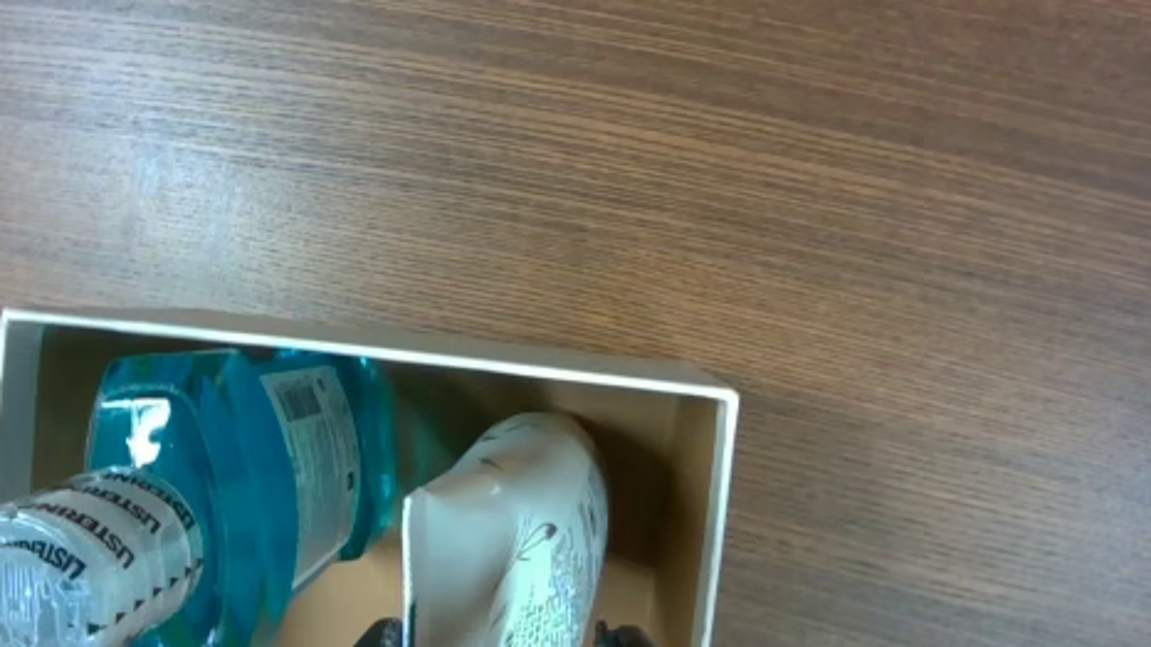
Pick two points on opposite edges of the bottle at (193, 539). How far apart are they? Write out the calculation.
Physical size ~ 5.7 cm
Opposite edges: (89, 435), (278, 624)
Size in pixels = sqrt((278 - 89)**2 + (624 - 435)**2) = 267 px
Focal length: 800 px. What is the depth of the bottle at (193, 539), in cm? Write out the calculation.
Depth = focal length * physical size / size in pixels = 800 * 5.7 / 267 = 17.1 cm
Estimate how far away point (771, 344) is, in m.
0.28
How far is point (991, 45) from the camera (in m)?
0.27
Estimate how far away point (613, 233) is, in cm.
28.6
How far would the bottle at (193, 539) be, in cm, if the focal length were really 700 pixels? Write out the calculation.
Depth = focal length * physical size / size in pixels = 700 * 5.7 / 267 = 14.9 cm
